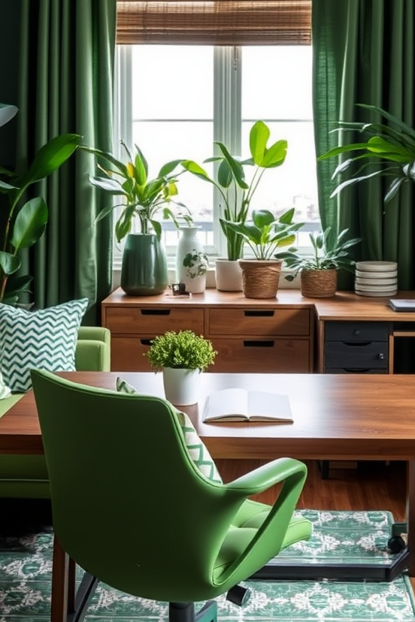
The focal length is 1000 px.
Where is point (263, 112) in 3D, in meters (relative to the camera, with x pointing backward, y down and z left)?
(-4.99, -0.99, -0.28)

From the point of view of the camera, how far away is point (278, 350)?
4.52 meters

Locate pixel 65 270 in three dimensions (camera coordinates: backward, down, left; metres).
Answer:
(-4.86, -0.20, 0.69)

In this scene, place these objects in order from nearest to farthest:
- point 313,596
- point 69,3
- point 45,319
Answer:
point 313,596
point 45,319
point 69,3

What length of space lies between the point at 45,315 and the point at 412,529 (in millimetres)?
1661

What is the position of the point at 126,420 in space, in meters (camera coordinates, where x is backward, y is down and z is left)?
(-2.07, 0.23, 0.17)

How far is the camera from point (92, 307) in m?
4.87

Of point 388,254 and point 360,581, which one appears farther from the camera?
point 388,254

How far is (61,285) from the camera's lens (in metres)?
4.86

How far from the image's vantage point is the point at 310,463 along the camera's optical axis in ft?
15.2

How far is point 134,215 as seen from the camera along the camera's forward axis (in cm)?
483

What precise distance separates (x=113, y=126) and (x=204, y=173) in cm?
57

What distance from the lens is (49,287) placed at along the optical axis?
4841mm

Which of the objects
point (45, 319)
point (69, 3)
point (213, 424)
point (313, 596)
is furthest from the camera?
point (69, 3)

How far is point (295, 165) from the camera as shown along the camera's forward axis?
197 inches

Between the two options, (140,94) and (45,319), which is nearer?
(45,319)

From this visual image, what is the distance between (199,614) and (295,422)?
0.60 m

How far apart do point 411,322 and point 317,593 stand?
1430mm

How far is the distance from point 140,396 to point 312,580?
1485 millimetres

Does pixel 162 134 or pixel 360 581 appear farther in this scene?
pixel 162 134

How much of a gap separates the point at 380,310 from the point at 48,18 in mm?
2060

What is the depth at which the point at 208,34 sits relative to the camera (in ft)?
15.9

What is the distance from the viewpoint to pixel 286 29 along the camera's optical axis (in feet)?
15.8
